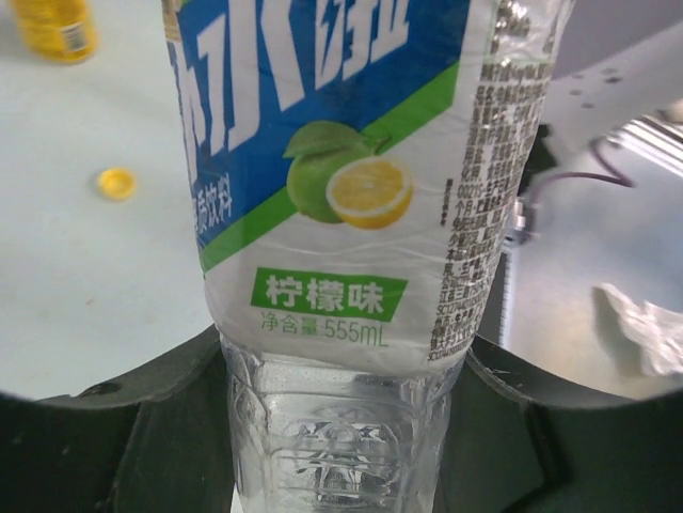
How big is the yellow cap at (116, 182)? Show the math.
Actual size ~ 3.1 cm
Endpoints: (116, 168), (116, 199)
Apparent size = 199 - 168 = 31 px
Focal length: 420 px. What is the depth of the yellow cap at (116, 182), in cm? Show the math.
Depth = focal length * actual size / apparent size = 420 * 3.1 / 31 = 42.0 cm
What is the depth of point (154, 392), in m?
0.074
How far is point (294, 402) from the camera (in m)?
0.090
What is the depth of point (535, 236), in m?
0.555
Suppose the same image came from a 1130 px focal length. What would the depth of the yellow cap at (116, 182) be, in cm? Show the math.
Depth = focal length * actual size / apparent size = 1130 * 3.1 / 31 = 113.0 cm
